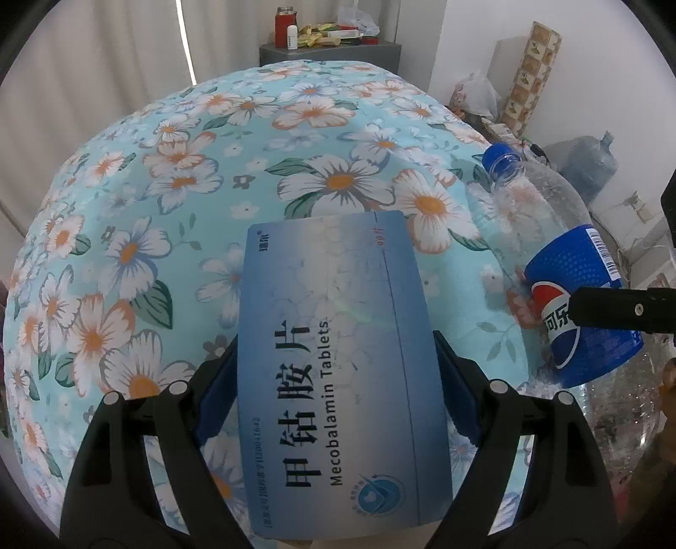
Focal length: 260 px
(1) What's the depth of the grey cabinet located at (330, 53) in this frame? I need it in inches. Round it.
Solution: 28 in.
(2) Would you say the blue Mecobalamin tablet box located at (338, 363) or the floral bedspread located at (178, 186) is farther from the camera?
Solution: The floral bedspread.
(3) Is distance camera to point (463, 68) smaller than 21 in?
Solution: No.
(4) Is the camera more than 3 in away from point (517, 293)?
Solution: Yes.
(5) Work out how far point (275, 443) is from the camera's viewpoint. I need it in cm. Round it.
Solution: 6 cm.
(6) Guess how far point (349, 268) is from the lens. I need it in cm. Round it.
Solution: 9 cm.
